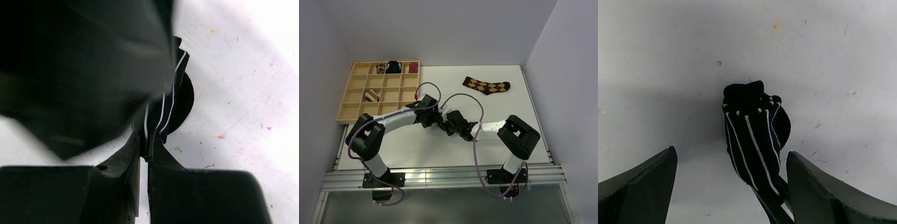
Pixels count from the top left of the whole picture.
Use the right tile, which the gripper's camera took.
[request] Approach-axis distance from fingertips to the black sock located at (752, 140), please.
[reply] 0.009 meters.
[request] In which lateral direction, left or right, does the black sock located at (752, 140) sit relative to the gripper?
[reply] Right.
